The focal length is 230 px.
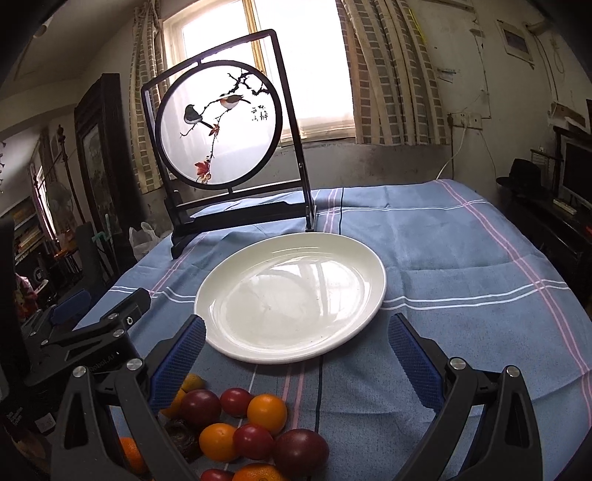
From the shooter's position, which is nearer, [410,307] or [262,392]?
[262,392]

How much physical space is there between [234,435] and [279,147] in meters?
1.169

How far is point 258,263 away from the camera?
0.380m

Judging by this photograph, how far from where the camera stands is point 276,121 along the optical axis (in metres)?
0.407

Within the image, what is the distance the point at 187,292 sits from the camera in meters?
0.367

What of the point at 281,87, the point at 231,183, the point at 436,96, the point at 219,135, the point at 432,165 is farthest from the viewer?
the point at 432,165

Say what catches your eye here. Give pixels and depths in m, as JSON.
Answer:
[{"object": "fruits", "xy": [244, 433], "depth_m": 0.124}, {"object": "blue cloth", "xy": [443, 259], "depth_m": 0.309}, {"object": "orange", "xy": [267, 413], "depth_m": 0.150}, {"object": "plate", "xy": [364, 322], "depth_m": 0.206}]

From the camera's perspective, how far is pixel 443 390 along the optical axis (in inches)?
2.21

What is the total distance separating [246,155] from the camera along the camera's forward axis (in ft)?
1.459

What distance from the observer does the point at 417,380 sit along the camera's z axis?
0.074 metres

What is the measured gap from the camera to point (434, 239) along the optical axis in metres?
0.359

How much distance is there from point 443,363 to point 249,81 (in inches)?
20.18

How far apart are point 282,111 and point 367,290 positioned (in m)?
0.374

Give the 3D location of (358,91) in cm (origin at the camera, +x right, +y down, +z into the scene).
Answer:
(25.6, -67.5, 76.0)

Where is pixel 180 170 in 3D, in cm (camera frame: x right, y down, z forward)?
(-27.3, -19.2, 45.8)

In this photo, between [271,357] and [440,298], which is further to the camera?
[440,298]

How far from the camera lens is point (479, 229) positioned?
336mm

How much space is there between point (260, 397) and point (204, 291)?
18.9cm
